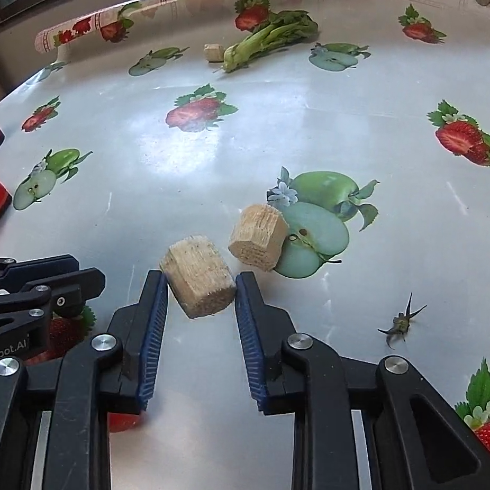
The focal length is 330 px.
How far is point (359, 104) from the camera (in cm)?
27.6
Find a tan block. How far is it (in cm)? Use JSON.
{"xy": [197, 272], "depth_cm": 12.4}
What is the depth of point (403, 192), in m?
0.198
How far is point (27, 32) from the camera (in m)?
1.528
